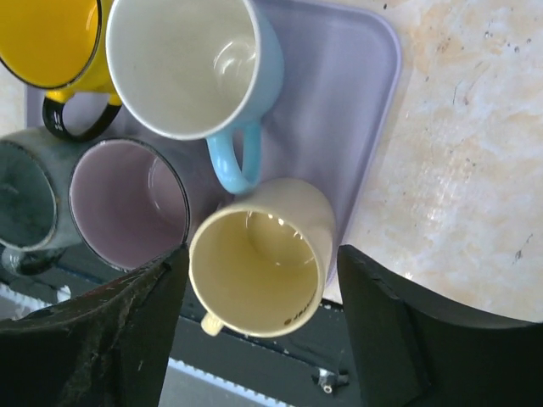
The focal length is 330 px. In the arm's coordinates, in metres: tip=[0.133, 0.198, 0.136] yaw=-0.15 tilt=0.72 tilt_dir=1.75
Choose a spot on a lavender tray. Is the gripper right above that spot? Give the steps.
Lavender tray: pixel (323, 126)
Spot straight below the gripper: (306, 201)
Error right in the image ~ 0.010 m
Error up in the image ~ 0.058 m
Image right, in the arm's axes = (cos(yaw), sin(yaw)) = (cos(-0.15), sin(-0.15)) = (0.989, -0.149)
Image up, in the arm's axes = (-sin(yaw), cos(yaw)) = (0.149, 0.989)
Move = error right * image right + error up * image up = 0.010 * (0.989, -0.149) + 0.058 * (0.149, 0.989) = (0.019, 0.056) m
Target = tip + move = (0.133, 0.198) + (0.019, 0.056) = (0.152, 0.254) m
Distance to move = sqrt(0.019**2 + 0.056**2) = 0.059 m
Lined up (within 0.02 m)? 0.059 >= 0.02, so no
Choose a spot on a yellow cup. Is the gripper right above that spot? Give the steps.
Yellow cup: pixel (52, 38)
Spot straight below the gripper: (306, 201)
Error right in the image ~ -0.182 m
Error up in the image ~ 0.119 m
Image right, in the arm's axes = (cos(yaw), sin(yaw)) = (cos(-0.15), sin(-0.15)) = (0.989, -0.149)
Image up, in the arm's axes = (-sin(yaw), cos(yaw)) = (0.149, 0.989)
Move = error right * image right + error up * image up = -0.182 * (0.989, -0.149) + 0.119 * (0.149, 0.989) = (-0.162, 0.145) m
Target = tip + move = (0.133, 0.198) + (-0.162, 0.145) = (-0.029, 0.343) m
Distance to move = sqrt((-0.162)**2 + 0.145**2) = 0.217 m
Lined up (within 0.02 m)? 0.217 >= 0.02, so no
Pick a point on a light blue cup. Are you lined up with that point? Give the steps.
Light blue cup: pixel (197, 65)
Spot straight below the gripper: (306, 201)
Error right in the image ~ -0.072 m
Error up in the image ~ 0.097 m
Image right, in the arm's axes = (cos(yaw), sin(yaw)) = (cos(-0.15), sin(-0.15)) = (0.989, -0.149)
Image up, in the arm's axes = (-sin(yaw), cos(yaw)) = (0.149, 0.989)
Move = error right * image right + error up * image up = -0.072 * (0.989, -0.149) + 0.097 * (0.149, 0.989) = (-0.057, 0.107) m
Target = tip + move = (0.133, 0.198) + (-0.057, 0.107) = (0.076, 0.305) m
Distance to move = sqrt((-0.057)**2 + 0.107**2) = 0.121 m
Lined up (within 0.02 m)? 0.121 >= 0.02, so no
